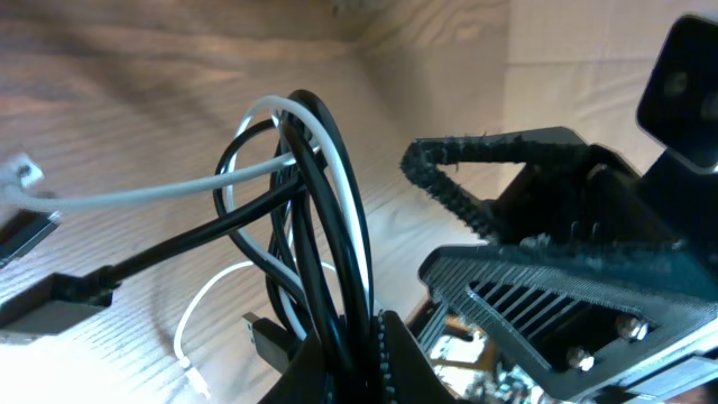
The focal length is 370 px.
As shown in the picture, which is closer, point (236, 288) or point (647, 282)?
point (647, 282)

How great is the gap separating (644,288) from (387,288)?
1.248 ft

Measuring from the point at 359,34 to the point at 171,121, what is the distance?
0.198 metres

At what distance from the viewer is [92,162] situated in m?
0.180

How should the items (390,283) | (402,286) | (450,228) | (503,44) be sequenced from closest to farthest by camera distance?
(390,283) → (402,286) → (450,228) → (503,44)

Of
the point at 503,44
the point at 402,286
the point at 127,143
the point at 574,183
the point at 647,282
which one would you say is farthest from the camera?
the point at 503,44

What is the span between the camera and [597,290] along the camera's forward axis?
0.102 m

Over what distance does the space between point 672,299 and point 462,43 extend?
0.514m

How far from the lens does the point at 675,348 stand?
0.103 meters

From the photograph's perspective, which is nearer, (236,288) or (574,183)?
(574,183)

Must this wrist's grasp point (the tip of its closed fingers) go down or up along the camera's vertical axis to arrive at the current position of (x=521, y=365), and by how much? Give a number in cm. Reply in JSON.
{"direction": "down", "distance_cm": 2.2}

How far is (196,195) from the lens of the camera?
0.230 metres

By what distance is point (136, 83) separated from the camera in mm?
190

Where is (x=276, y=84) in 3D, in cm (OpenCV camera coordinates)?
(-6.2, -8.6, 26.6)

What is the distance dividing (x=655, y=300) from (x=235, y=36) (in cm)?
24.8

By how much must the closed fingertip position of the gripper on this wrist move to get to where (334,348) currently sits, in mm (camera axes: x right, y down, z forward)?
(-4, -6, -25)

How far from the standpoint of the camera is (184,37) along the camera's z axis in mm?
206

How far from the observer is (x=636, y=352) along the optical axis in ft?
0.352

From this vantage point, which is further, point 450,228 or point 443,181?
point 450,228

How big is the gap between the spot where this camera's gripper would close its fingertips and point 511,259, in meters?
0.049

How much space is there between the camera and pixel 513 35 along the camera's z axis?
27.83 inches

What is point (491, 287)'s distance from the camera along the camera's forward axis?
0.110m

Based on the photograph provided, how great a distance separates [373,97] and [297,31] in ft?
0.376

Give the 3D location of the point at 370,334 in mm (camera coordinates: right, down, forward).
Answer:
(2, 28, 77)

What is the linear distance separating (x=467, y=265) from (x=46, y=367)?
21.1 centimetres

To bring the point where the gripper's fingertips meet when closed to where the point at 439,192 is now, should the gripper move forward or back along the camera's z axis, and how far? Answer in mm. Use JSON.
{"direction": "forward", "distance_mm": 78}

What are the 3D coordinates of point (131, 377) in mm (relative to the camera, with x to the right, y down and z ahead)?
(-137, 105, 215)
